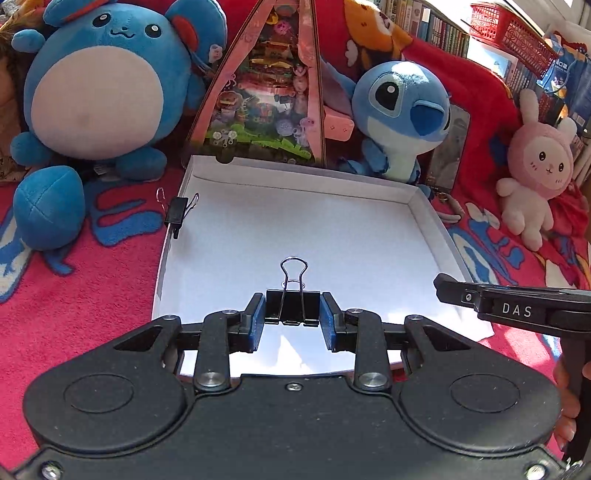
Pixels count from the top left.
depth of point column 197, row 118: 27.0 centimeters
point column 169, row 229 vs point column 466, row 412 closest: Point column 466, row 412
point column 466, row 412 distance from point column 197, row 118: 31.5 centimeters
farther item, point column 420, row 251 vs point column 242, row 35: Point column 420, row 251
